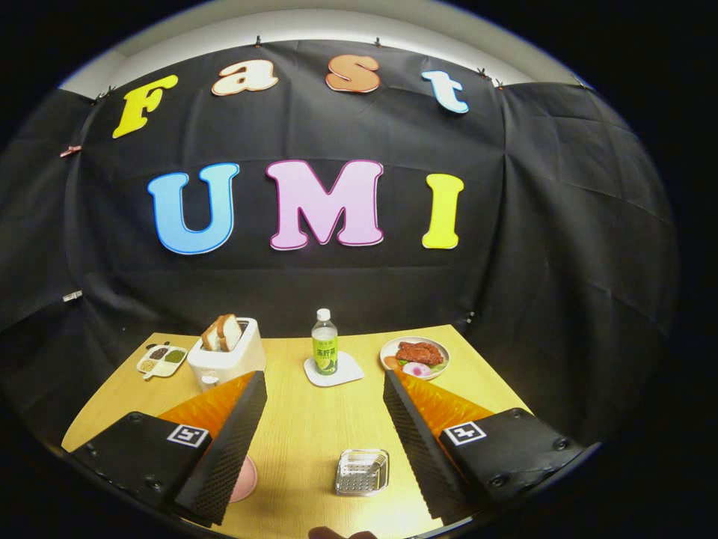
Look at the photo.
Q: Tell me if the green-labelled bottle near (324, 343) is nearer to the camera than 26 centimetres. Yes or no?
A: No.
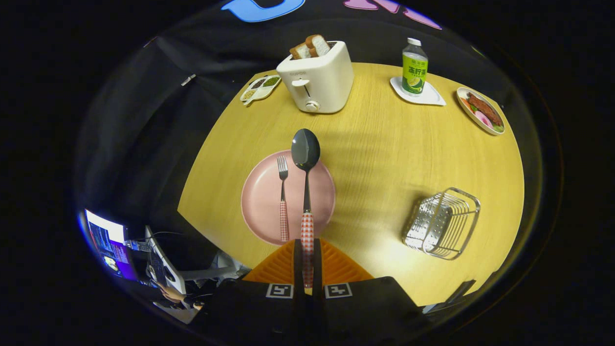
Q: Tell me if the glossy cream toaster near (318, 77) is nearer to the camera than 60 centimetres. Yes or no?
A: Yes.
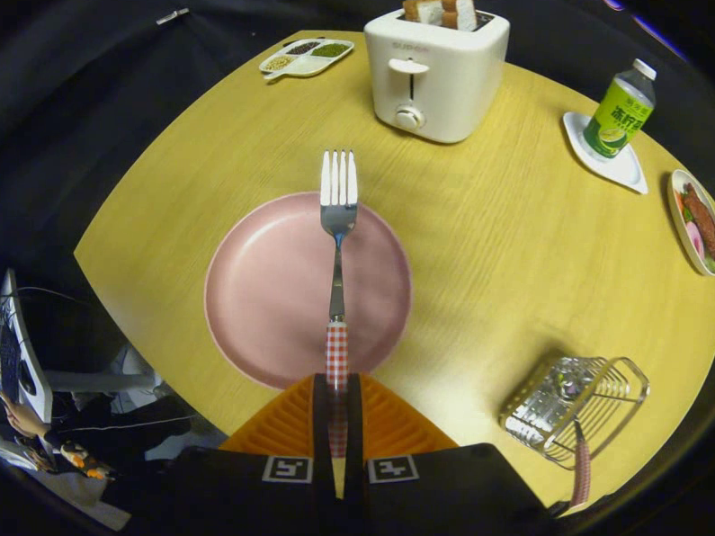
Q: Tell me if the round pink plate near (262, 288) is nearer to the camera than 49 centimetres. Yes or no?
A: Yes.
